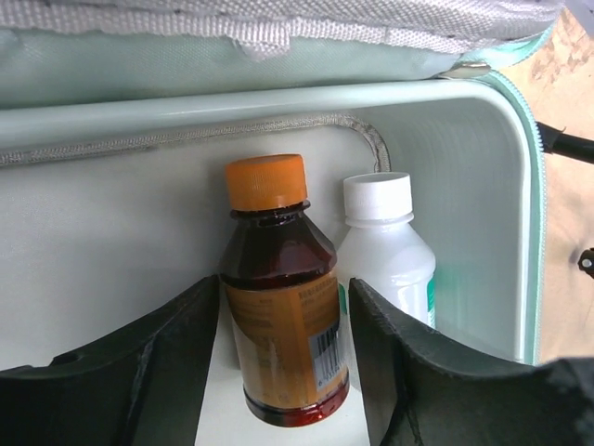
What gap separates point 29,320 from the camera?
0.403 ft

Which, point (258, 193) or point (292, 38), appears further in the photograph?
point (258, 193)

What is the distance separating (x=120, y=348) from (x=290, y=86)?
0.221 ft

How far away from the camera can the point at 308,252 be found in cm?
12.5

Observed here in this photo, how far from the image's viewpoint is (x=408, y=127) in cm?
14.9

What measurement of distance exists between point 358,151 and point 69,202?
0.123 m

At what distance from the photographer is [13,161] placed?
0.364 feet

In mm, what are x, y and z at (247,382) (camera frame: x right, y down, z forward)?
(-22, 61, 140)

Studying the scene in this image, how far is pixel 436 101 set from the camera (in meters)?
0.114

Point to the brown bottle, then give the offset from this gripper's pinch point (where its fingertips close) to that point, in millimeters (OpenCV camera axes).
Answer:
(283,334), offset (1, 13, -23)

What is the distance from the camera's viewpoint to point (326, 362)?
13.3cm

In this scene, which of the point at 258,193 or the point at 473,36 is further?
the point at 258,193

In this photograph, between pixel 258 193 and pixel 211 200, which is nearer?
pixel 258 193

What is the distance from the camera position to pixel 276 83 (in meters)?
0.074

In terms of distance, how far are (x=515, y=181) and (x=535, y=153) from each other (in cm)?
1.1

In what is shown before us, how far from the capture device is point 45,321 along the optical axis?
0.411 feet

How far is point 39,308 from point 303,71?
0.120 metres

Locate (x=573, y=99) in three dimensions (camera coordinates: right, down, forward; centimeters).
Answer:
(20.4, -9.5, 27.1)
